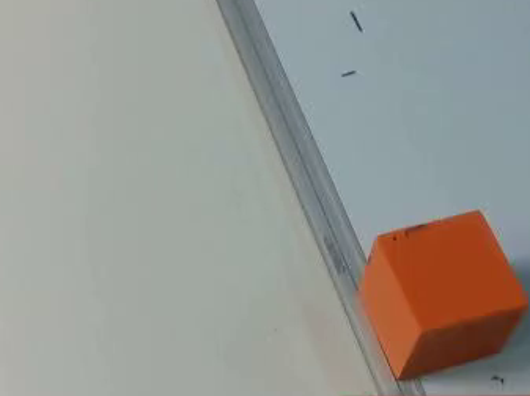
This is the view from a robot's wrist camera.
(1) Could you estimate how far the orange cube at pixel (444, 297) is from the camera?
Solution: 15.4 inches
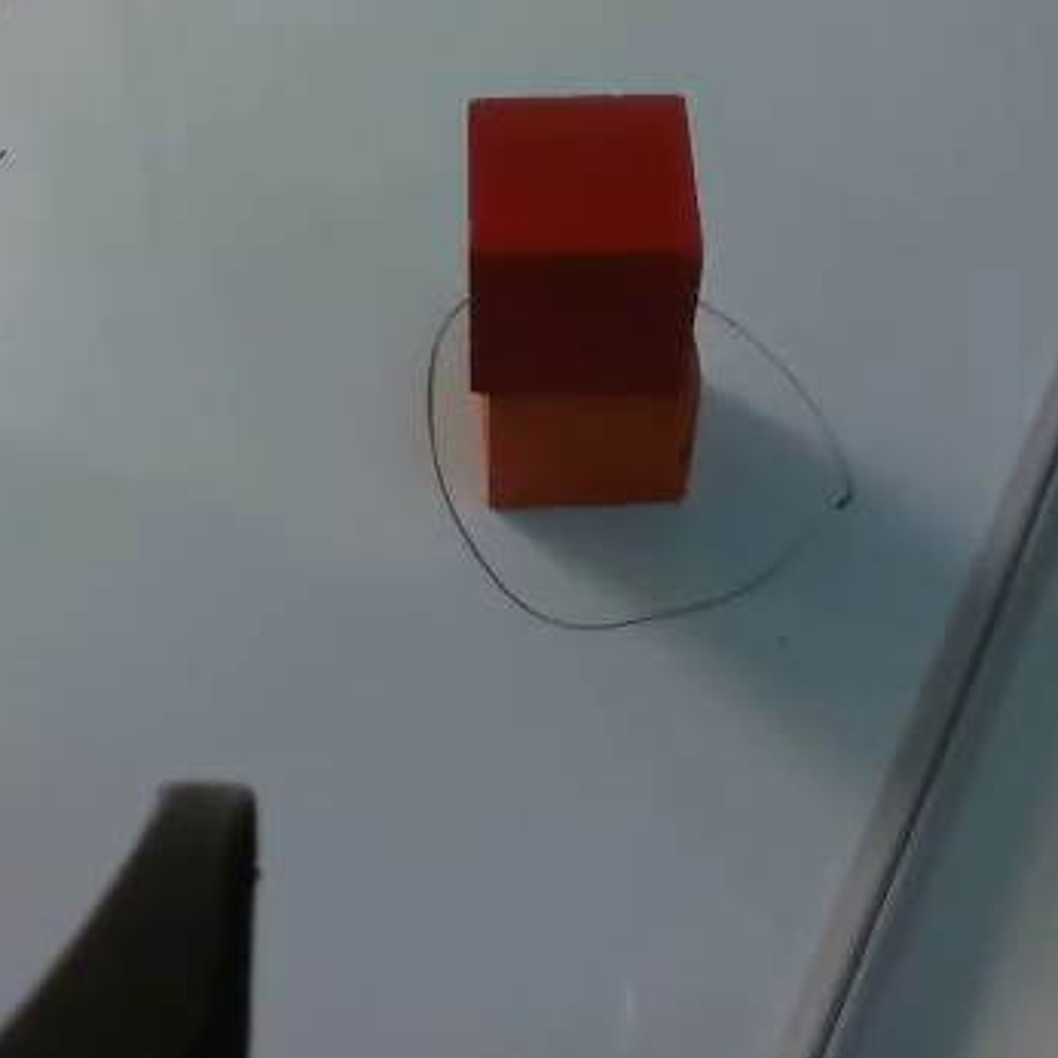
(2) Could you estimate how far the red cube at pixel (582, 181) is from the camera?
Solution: 16.2 inches
